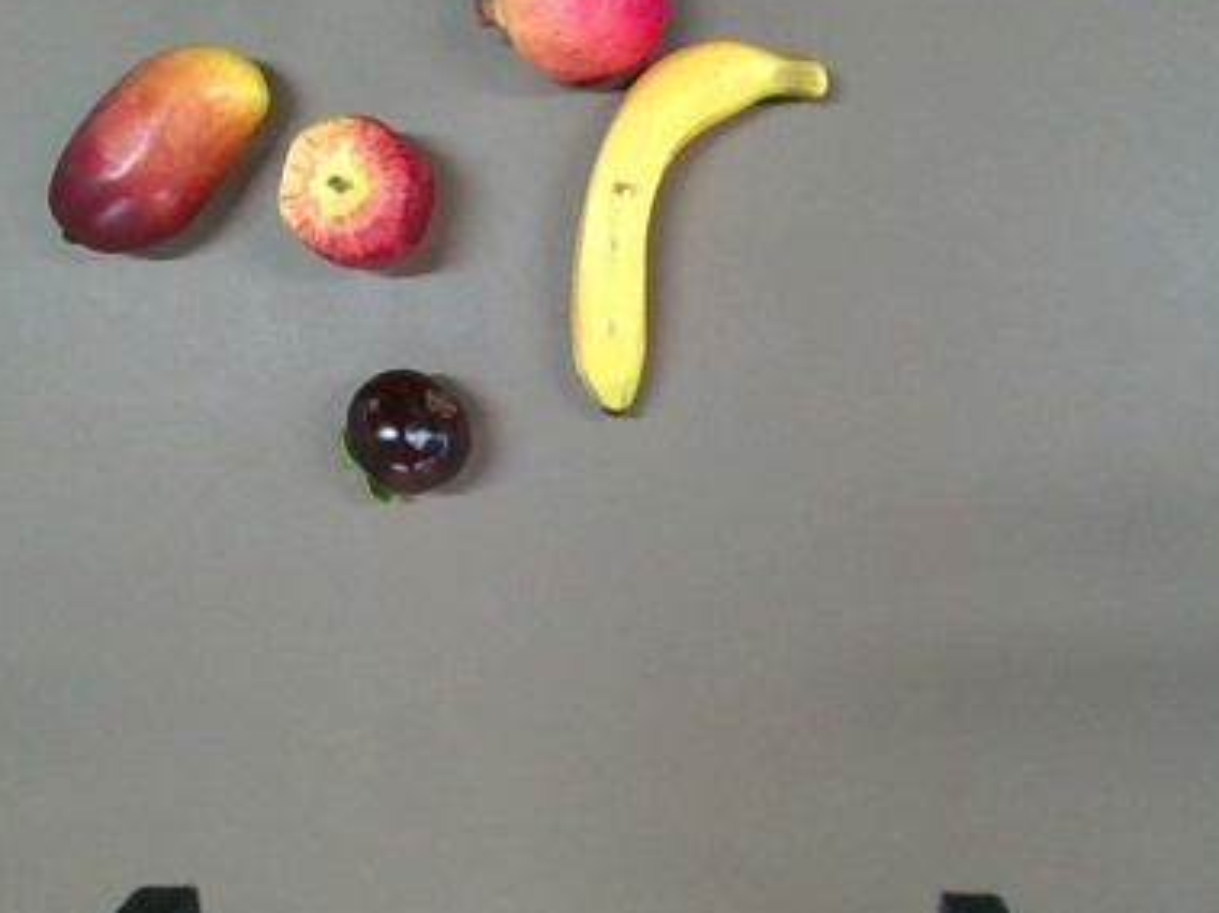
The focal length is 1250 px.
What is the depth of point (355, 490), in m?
0.643
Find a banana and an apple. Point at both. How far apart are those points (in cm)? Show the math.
Banana: pixel (705, 85), depth ~ 57.9 cm
Apple: pixel (355, 181), depth ~ 56.4 cm
Offset across the image ~ 16.7 cm
Depth offset = 57.9 - 56.4 = 1.5 cm
Straight-line distance = sqrt(offset across the image**2 + depth offset**2) = sqrt(16.7**2 + 1.5**2) = 16.8 cm
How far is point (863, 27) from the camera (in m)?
0.604
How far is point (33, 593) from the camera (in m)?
0.660
